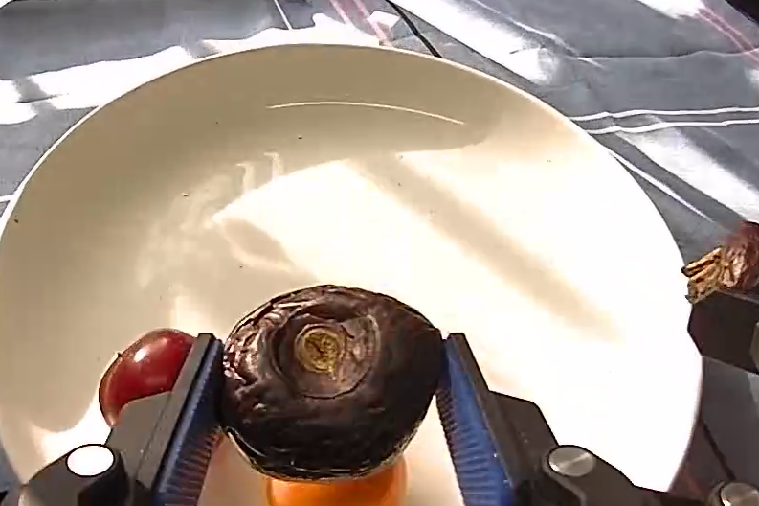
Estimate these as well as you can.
Question: The dark wrinkled passion fruit located at (332,373) or the white plate located at (241,178): which one is farther away from the camera?
Answer: white plate

Question: What's the dark wrinkled passion fruit located at (332,373)'s width, in inches? Digits only.
Answer: 1.7

Question: For this image, determine the depth of the red fruit located at (145,369). Report lengths in inches. Digits only.
Answer: 5.7

